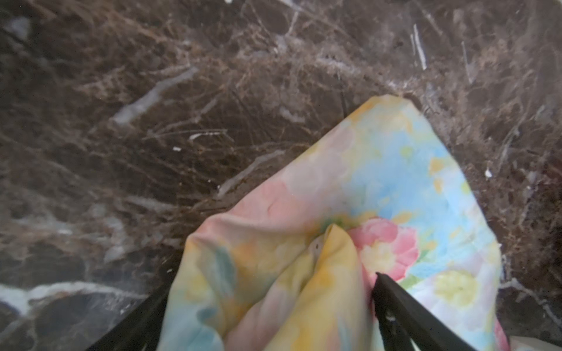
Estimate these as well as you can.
Estimate how far the cloth @ (369, 206) sits to the left or right of the gripper tips.
Answer: 0.051m right
From the hand camera, give the cloth @ (369, 206)'s vertical offset from the gripper centerline.
Answer: 0.024m up
Is the gripper going to be short of the cloth @ (369, 206) even after moving 0.04m in the direction it points?
Answer: nope
